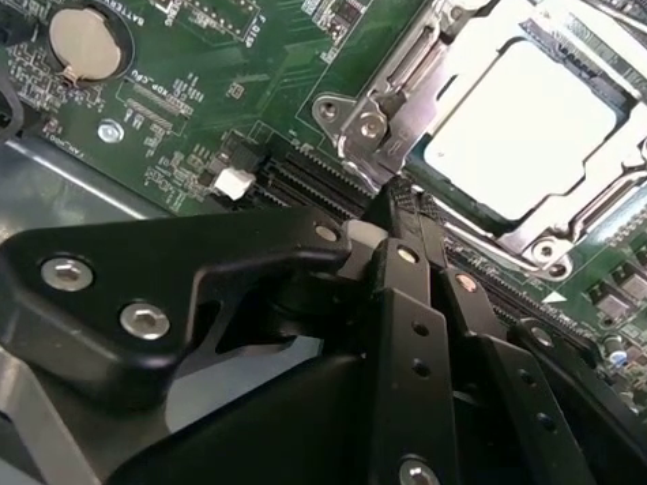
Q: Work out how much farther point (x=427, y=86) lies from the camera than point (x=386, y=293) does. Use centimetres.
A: Roughly 4.9 centimeters farther from the camera.
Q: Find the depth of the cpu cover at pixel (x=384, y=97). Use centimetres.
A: Looks like 15.1 centimeters.
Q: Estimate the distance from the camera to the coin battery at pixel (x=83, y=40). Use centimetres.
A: Approximately 15.4 centimeters.
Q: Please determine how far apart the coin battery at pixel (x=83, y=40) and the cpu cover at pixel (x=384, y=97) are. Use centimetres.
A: Around 8.5 centimeters.
